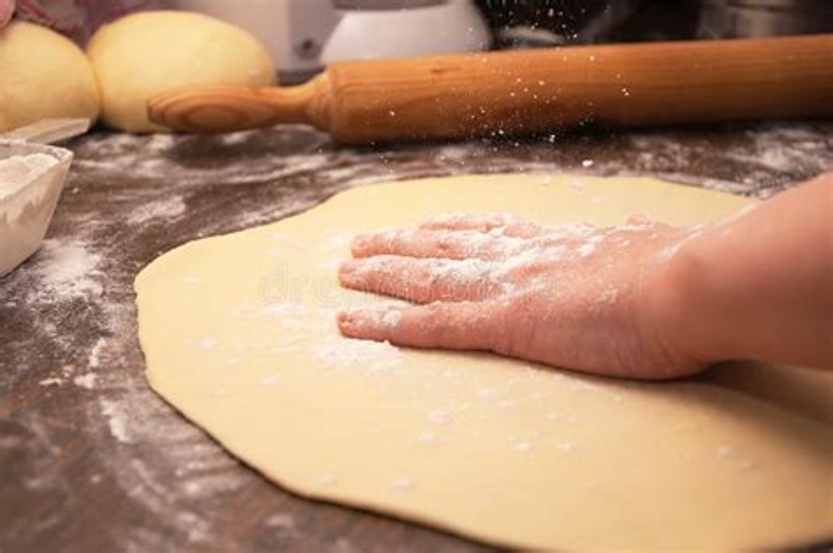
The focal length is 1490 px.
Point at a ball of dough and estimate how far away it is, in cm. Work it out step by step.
Position in the image: (169, 60)
Endpoints: (95, 72), (262, 46)
Size in the image = sqrt((262 - 95)**2 + (72 - 46)**2) = 169 px
Actual size ~ 13.0 cm
Distance from the camera = focal length * actual size / size in the image = 1490 * 13.0 / 169 = 114.6 cm
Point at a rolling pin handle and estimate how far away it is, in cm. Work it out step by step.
Position in the image: (239, 107)
Endpoints: (148, 109), (325, 104)
Size in the image = sqrt((325 - 148)**2 + (109 - 104)**2) = 177 px
Actual size ~ 12.7 cm
Distance from the camera = focal length * actual size / size in the image = 1490 * 12.7 / 177 = 106.9 cm
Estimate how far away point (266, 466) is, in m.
0.67
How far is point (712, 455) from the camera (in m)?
0.66
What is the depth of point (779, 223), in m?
0.63
